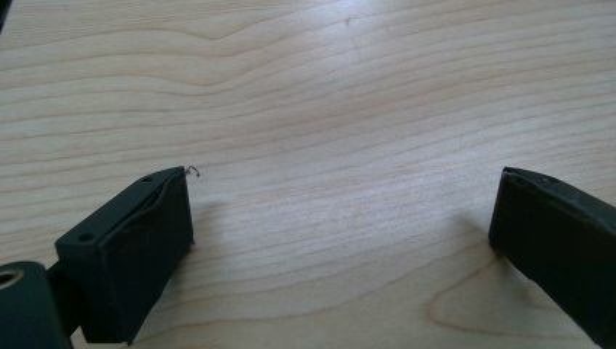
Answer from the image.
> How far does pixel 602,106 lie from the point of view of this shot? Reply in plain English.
Seen from the camera, pixel 602,106 lies at a depth of 11.6 cm.
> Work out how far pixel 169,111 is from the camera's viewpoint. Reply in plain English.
The distance from the camera to pixel 169,111 is 11.8 cm.
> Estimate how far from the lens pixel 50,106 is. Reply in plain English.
Pixel 50,106 is at a depth of 12.0 cm.
